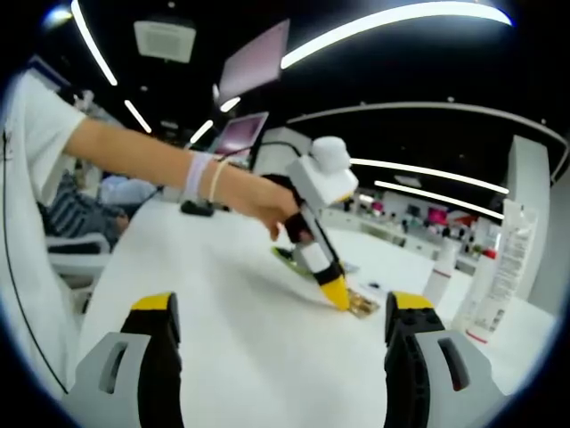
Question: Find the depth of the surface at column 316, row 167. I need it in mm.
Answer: 208 mm

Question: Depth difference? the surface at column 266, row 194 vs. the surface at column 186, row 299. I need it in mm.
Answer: 68 mm

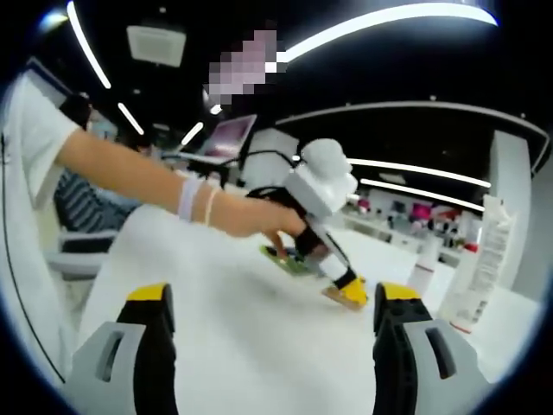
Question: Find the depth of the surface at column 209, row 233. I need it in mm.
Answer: 379 mm

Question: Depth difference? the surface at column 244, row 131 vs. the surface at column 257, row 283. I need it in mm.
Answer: 533 mm

